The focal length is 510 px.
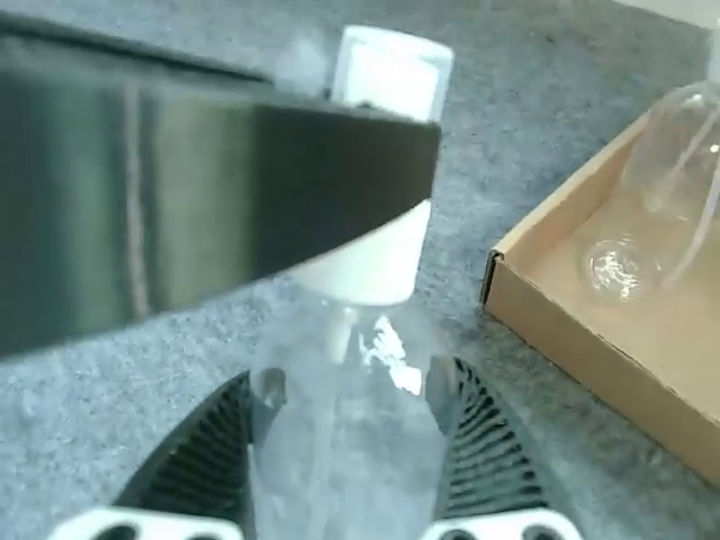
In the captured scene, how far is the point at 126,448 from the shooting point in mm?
205

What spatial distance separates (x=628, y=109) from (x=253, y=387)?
0.315 meters

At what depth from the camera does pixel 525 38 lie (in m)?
0.382

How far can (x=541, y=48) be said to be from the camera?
37.3 centimetres

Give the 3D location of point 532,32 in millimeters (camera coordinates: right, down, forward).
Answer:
(121, -181, 387)

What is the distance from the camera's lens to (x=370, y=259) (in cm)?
9.6

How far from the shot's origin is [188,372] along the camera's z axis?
224 millimetres

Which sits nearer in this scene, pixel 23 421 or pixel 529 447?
pixel 529 447

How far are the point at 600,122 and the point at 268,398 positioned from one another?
0.972 feet

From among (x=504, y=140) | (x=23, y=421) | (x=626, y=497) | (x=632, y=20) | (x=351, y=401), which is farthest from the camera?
(x=632, y=20)

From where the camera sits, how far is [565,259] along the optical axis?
252mm

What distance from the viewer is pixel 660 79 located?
13.51 inches

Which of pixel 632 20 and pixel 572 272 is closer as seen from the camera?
pixel 572 272

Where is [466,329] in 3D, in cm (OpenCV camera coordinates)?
(4.3, 2.7, 23.2)

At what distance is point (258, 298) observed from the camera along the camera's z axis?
247 millimetres

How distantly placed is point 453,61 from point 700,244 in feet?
0.683

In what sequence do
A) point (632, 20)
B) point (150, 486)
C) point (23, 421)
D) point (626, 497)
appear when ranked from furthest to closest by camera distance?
point (632, 20) → point (23, 421) → point (626, 497) → point (150, 486)

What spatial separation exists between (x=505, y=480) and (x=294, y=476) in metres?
0.041

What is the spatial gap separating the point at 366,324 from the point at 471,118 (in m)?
0.261

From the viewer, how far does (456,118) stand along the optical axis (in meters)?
0.328

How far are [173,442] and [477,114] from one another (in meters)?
0.293

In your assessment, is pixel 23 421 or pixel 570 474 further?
pixel 23 421

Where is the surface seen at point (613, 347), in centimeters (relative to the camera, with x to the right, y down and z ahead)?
(8.6, 2.7, 18.1)
